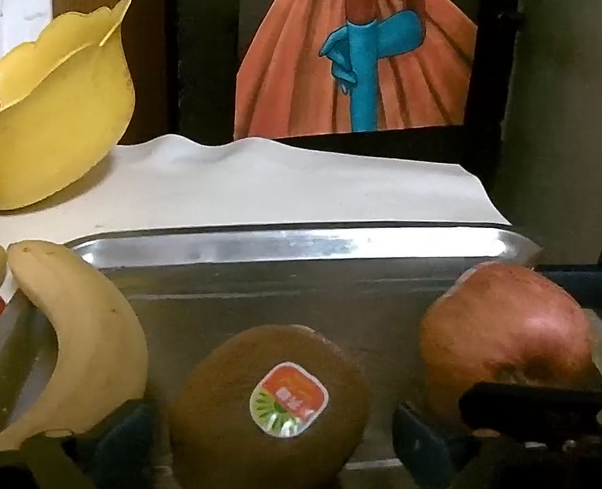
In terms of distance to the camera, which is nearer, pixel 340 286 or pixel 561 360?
pixel 561 360

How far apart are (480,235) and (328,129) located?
666mm

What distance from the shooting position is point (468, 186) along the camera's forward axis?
1.503 feet

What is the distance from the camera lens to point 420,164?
50.9 centimetres

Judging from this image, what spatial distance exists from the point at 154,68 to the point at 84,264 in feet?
1.665

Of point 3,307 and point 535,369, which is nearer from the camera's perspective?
point 535,369

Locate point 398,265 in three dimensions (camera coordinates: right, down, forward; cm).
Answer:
(5.7, 1.2, 29.0)

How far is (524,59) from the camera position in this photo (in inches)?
54.52

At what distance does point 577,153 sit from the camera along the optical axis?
44.70 inches

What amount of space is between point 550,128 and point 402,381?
1.311 meters

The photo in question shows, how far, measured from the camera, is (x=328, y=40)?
2.772 ft

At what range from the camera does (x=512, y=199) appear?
150.7 cm

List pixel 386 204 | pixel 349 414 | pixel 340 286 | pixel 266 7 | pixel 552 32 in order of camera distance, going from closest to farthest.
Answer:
1. pixel 349 414
2. pixel 340 286
3. pixel 386 204
4. pixel 266 7
5. pixel 552 32

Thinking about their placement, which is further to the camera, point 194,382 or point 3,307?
point 3,307

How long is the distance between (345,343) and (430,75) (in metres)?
0.927

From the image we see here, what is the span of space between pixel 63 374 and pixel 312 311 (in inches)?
5.03

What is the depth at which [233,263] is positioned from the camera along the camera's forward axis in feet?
0.946

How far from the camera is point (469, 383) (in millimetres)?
155

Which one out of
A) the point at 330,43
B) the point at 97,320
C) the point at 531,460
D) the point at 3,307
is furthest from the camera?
the point at 330,43

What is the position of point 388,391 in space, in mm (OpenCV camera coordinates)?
(36, 60, 197)

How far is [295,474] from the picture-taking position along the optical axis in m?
0.121

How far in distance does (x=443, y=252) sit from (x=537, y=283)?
134 millimetres

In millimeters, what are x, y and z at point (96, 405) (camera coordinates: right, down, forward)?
(-66, 51, 147)
